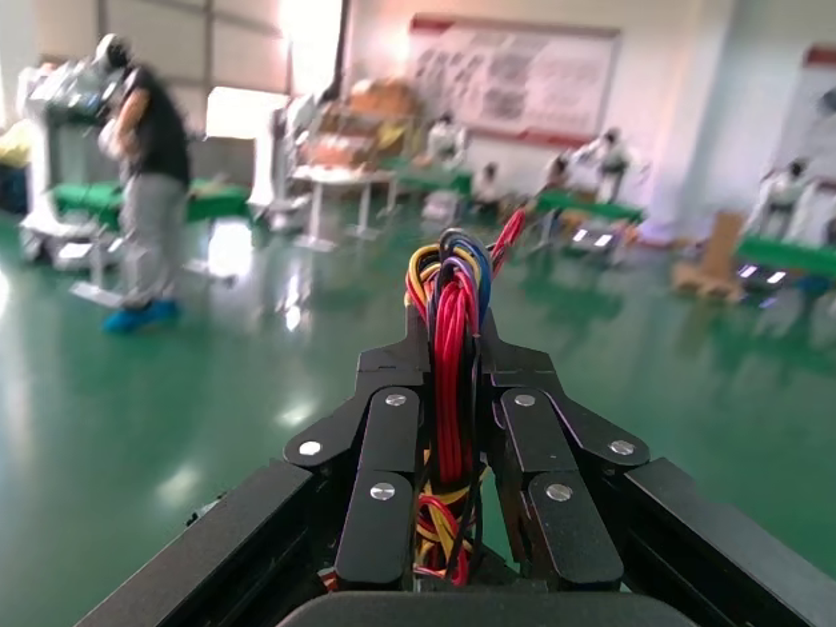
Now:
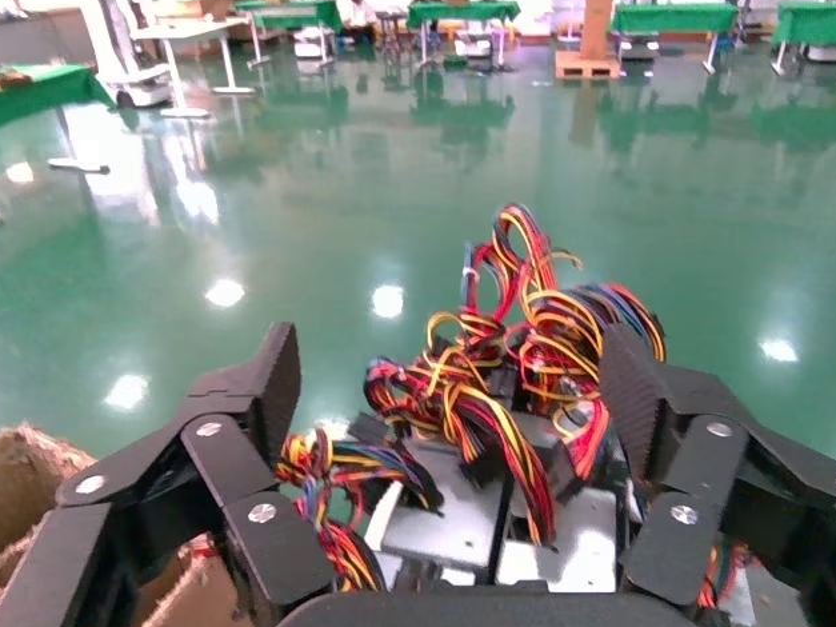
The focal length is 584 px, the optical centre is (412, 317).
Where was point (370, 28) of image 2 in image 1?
[496, 204]
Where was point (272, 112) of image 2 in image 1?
[389, 258]
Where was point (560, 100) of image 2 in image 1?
[672, 309]
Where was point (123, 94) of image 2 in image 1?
[264, 217]
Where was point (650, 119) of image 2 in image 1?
[762, 348]
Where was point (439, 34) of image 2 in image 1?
[560, 222]
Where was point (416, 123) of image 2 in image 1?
[523, 298]
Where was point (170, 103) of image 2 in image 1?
[303, 233]
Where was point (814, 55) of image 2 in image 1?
out of view
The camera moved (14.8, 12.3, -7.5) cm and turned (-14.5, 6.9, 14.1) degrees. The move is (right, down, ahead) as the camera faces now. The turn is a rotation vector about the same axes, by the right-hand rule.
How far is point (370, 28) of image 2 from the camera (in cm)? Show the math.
Same point in image 1: (496, 204)
Lens distortion: small
Without the rotation = (496, 204) rotated by (14.5, -6.9, -14.1) degrees = (378, 32)
Disparity in x = 378 - 370 = 8 px, too small to triangulate
Depth by eye ~ 912.5 cm
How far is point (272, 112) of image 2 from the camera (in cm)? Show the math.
Same point in image 1: (389, 258)
Lens distortion: small
Without the rotation = (389, 258) rotated by (14.5, -6.9, -14.1) degrees = (281, 118)
Disparity in x = 281 - 272 = 9 px, too small to triangulate
Depth by eye ~ 535.7 cm
